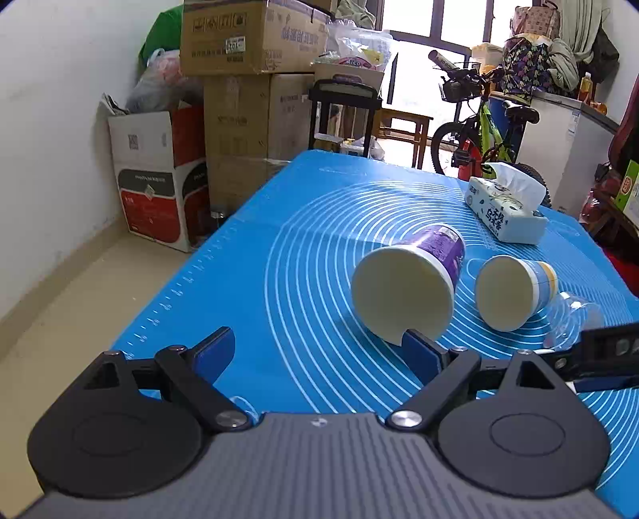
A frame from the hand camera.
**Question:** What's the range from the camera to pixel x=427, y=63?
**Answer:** About 2308 mm.

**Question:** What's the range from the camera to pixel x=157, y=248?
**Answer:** About 1046 mm.

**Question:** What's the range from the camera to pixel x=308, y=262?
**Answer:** About 301 mm.

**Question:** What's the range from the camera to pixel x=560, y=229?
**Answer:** About 450 mm.

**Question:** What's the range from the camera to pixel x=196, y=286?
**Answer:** About 257 mm.

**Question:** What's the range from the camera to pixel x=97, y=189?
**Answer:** About 881 mm.

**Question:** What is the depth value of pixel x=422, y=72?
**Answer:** About 2370 mm.

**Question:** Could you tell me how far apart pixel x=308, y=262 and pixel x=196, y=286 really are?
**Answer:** About 112 mm.

